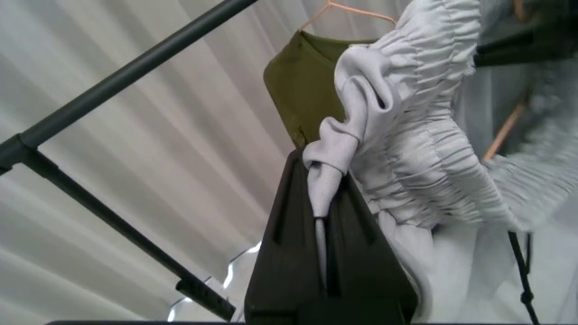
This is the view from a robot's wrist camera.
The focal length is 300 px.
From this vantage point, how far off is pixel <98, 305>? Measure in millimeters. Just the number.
1338

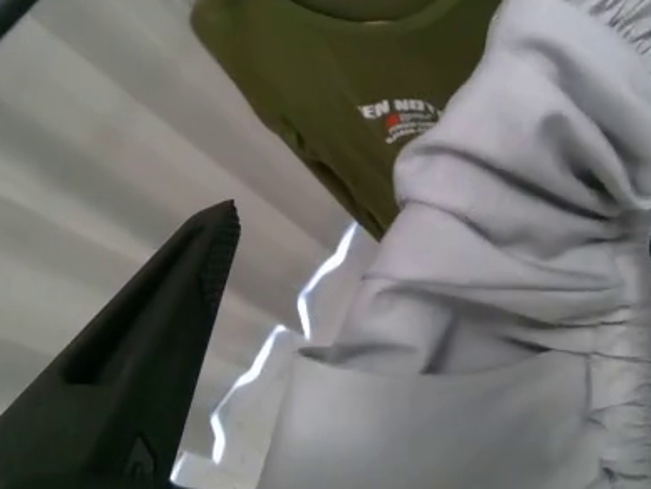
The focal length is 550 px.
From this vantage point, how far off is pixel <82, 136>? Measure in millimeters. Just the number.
1130

